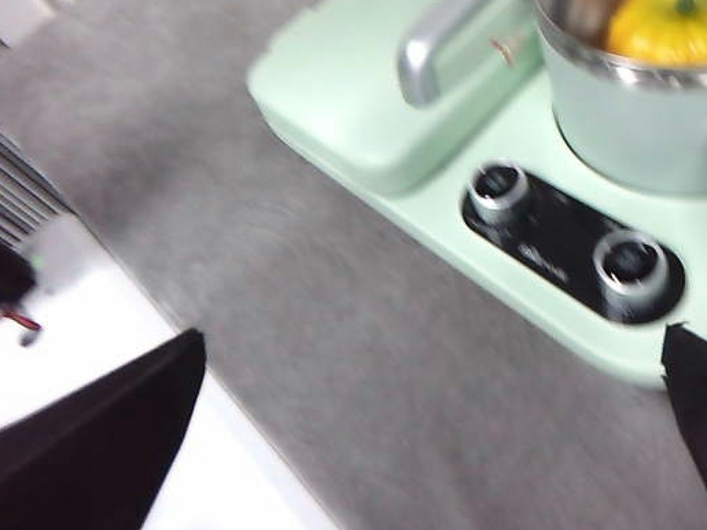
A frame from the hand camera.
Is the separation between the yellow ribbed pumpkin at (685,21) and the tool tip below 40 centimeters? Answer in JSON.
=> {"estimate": true}
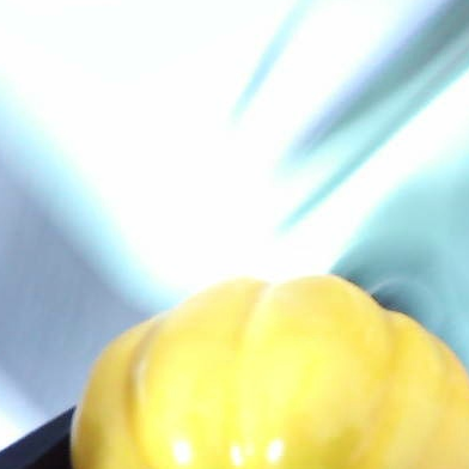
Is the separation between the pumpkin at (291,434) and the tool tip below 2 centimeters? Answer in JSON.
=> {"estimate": false}
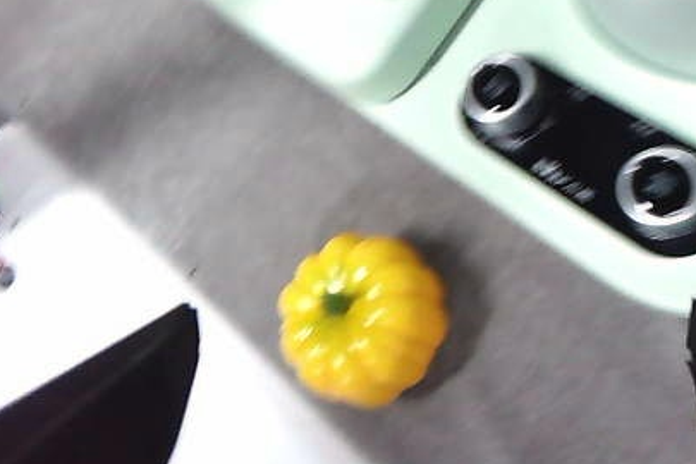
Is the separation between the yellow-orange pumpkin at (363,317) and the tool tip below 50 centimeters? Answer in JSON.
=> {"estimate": true}
